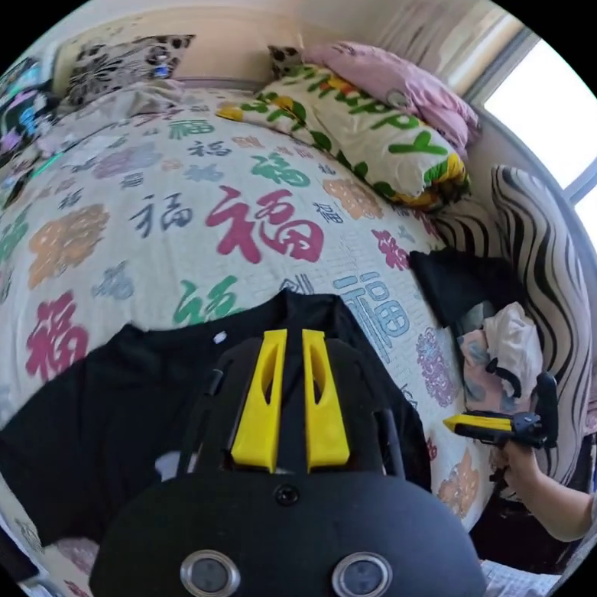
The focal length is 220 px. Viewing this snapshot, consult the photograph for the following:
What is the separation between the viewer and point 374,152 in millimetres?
604

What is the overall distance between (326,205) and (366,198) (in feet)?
0.638

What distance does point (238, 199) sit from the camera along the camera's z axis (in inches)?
16.42

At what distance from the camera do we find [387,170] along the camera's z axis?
1.951 ft

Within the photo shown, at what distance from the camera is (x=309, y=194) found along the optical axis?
511mm

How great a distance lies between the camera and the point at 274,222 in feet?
1.356

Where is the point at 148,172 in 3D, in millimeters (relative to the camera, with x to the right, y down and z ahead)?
(-345, -310, 388)

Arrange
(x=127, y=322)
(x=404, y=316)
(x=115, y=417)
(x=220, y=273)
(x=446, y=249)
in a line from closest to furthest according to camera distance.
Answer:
(x=115, y=417)
(x=127, y=322)
(x=220, y=273)
(x=404, y=316)
(x=446, y=249)

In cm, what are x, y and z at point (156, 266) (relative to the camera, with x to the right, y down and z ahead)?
(-21.7, -5.5, 28.8)

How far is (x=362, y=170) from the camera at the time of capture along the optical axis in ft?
2.146

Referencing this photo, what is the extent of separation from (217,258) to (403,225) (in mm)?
584

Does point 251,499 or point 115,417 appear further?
point 115,417

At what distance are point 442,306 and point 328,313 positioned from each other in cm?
32.1

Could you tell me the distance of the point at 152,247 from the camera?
0.301m

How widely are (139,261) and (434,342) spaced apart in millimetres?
597

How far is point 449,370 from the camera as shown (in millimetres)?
409

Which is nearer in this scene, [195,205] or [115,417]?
[115,417]

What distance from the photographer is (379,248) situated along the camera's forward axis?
501 millimetres

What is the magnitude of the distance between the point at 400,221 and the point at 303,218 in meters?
0.374

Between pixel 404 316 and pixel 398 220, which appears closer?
pixel 404 316

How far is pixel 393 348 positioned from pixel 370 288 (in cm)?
12.4

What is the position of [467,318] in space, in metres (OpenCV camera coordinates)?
(0.433, 0.037, 0.451)

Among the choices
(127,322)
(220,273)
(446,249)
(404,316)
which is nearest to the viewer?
(127,322)
